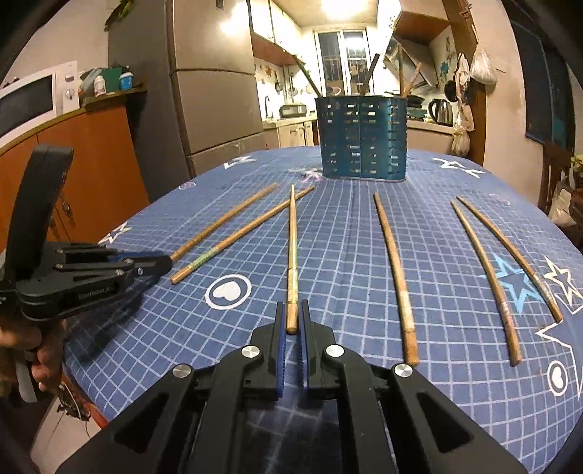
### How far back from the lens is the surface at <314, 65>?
252.0 cm.

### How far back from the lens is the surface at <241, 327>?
13.2 cm.

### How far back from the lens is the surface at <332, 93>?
279.7 cm.

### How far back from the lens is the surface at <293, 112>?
267.1 cm.

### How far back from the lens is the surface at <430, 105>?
114.5 cm.

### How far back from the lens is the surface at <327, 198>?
28.9 cm.

